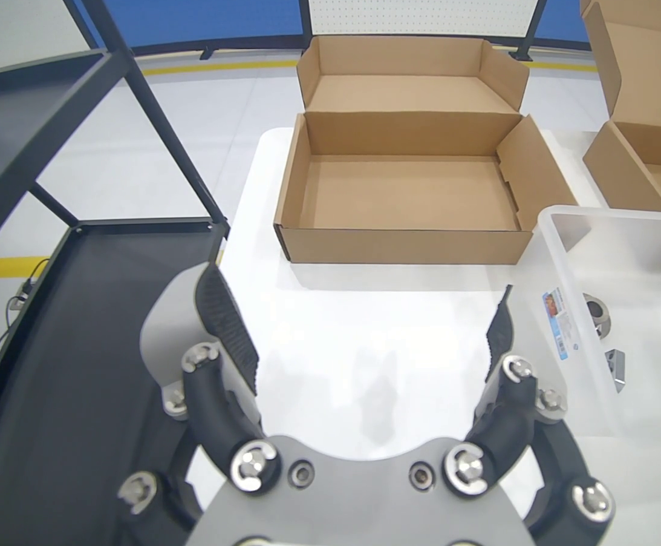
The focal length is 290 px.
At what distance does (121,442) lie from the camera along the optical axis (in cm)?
42.9

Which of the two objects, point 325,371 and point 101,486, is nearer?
point 325,371

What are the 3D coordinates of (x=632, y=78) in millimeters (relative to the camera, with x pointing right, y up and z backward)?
(451, 292, -367)

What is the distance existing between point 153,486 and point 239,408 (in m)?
0.03

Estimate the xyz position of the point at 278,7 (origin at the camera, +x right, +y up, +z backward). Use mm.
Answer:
(-271, 1356, -1432)

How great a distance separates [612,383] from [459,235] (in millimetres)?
168

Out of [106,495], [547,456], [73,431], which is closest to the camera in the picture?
[547,456]

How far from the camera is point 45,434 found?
447mm

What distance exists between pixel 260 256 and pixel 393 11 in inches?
70.30

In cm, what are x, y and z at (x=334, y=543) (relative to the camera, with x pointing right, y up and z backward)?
(0.1, -5.1, -5.2)

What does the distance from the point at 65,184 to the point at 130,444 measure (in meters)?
1.26

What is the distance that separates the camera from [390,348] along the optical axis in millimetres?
284

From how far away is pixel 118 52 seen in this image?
0.34m

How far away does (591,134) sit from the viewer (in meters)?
0.45

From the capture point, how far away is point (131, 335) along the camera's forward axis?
52.3 centimetres

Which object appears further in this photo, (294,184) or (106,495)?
(106,495)

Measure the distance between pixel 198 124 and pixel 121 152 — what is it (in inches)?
13.65

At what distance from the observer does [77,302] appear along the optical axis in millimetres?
567

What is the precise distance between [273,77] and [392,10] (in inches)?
28.22

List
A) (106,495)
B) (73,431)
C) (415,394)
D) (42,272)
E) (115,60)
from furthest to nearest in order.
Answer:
(42,272), (73,431), (106,495), (115,60), (415,394)

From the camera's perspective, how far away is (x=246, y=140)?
1.25 metres

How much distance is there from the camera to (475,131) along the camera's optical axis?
402 millimetres

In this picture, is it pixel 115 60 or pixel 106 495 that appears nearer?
pixel 115 60
